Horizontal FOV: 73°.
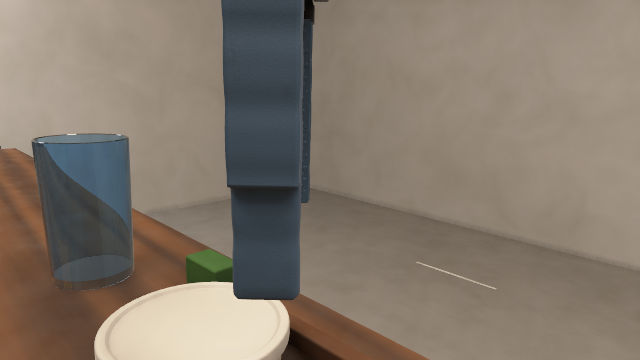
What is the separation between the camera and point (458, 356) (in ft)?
5.736

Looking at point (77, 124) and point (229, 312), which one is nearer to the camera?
point (229, 312)

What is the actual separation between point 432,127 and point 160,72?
221.3cm

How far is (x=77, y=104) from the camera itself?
3063mm

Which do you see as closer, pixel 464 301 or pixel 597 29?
pixel 464 301

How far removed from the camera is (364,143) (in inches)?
158.41

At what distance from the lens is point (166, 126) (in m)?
3.550

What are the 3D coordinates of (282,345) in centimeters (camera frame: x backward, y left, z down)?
(-23.2, 2.0, 8.8)

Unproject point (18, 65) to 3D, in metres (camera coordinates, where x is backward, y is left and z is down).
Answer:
(-2.787, 1.934, -0.735)

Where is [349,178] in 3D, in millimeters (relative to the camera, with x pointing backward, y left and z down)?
(-4214, -286, -15)

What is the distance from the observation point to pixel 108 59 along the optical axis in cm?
315.8

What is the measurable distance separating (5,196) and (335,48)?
3.764m

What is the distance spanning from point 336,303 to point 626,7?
2.358 metres

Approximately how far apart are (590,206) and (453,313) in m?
1.369

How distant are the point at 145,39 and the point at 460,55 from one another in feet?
7.845

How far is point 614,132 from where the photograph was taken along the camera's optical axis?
262.9cm

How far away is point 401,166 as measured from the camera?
3764 mm

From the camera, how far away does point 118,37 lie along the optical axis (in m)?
3.182

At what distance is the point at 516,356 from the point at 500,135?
1.783m

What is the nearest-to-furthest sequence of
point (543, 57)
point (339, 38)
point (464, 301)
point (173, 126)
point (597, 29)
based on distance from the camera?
point (464, 301) → point (597, 29) → point (543, 57) → point (173, 126) → point (339, 38)

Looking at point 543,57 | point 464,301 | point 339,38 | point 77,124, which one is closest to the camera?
point 464,301

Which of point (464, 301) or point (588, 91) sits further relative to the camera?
point (588, 91)

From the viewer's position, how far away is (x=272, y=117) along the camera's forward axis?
142mm
